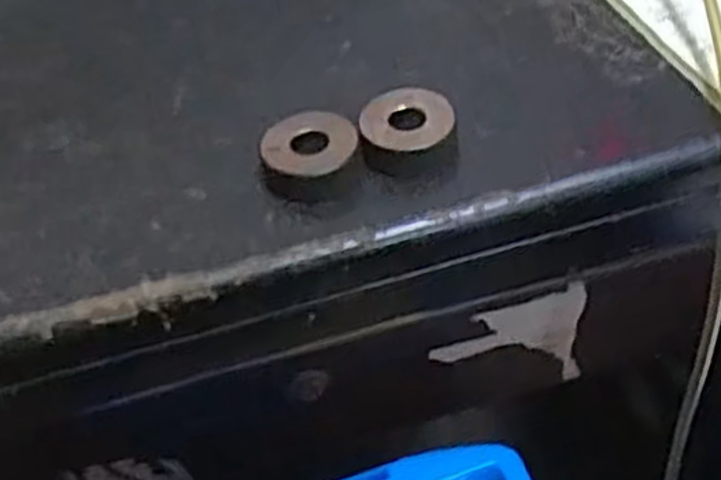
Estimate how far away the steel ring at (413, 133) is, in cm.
39.4
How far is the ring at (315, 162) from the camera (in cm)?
38.3
